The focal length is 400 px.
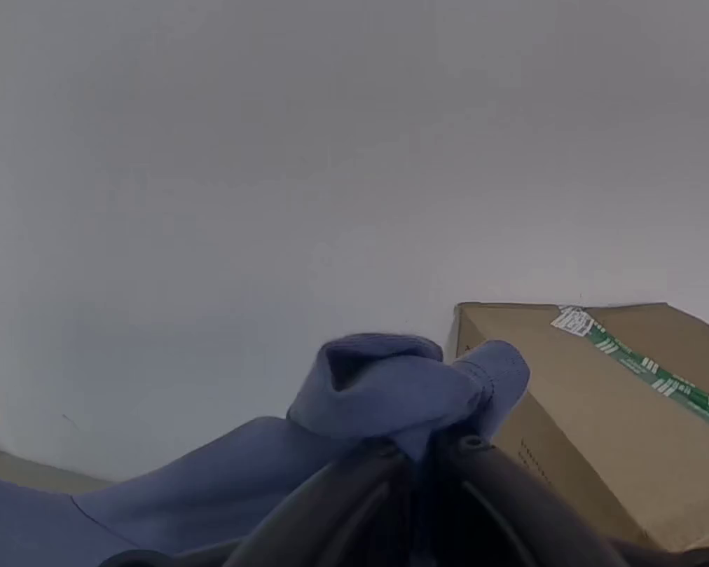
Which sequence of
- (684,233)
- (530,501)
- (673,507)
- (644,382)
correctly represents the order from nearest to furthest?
1. (530,501)
2. (673,507)
3. (644,382)
4. (684,233)

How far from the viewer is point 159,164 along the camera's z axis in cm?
68.5

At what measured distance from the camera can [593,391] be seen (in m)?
0.429

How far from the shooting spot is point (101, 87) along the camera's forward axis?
2.103ft

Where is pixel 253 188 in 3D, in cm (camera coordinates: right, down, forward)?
(-18.7, -17.0, 70.3)

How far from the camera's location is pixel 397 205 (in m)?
0.716

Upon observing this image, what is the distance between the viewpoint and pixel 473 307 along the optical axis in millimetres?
755

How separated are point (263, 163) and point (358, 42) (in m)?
0.282

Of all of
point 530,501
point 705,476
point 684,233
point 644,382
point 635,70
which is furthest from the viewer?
point 684,233

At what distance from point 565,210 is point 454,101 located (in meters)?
0.320

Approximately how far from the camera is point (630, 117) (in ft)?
2.202

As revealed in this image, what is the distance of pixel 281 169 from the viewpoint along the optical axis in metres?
0.695

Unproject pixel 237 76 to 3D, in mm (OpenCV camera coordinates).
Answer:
(-227, -371, 649)

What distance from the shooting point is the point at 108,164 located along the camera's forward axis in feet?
2.231

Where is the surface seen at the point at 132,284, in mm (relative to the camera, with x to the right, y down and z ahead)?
(-455, 7, 740)

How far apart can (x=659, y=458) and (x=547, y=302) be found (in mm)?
522

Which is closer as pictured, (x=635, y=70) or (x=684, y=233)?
(x=635, y=70)

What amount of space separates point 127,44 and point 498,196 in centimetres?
80.6

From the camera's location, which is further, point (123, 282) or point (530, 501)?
point (123, 282)

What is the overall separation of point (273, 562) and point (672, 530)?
0.323m

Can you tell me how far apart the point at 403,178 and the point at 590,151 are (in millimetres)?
404

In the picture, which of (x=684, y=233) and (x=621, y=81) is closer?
(x=621, y=81)

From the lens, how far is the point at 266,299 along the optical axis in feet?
2.475
